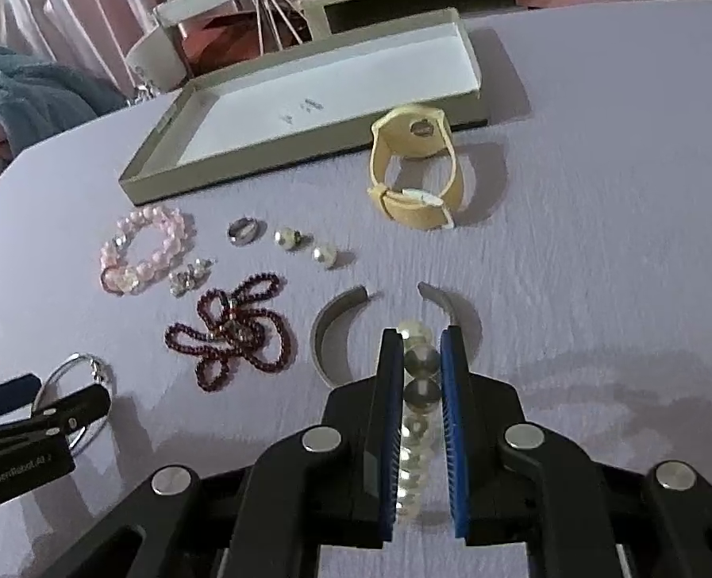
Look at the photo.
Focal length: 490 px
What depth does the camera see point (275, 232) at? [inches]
11.7

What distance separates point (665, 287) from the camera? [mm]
188

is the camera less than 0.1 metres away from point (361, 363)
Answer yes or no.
No.

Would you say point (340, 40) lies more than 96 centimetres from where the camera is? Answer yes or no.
No.

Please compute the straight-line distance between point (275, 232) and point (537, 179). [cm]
15.9

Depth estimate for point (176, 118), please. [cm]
45.1

